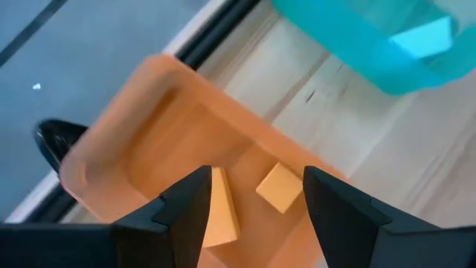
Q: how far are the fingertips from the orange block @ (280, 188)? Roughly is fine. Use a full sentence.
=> The orange block @ (280, 188) is located 9 cm from the end effector's fingertips.
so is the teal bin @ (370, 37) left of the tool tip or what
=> no
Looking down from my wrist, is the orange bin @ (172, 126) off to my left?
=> yes
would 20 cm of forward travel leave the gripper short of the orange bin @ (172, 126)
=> no
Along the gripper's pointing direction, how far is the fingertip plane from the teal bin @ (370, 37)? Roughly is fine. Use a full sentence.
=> In the gripper's forward direction, the gap from the tips to the teal bin @ (370, 37) measures 10 cm.
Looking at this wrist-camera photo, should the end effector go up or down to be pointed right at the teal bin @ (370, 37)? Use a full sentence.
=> To aim directly at the teal bin @ (370, 37), the end effector must shift, in its own camera frame, up.
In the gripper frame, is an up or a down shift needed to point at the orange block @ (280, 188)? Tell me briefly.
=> You'd move down.
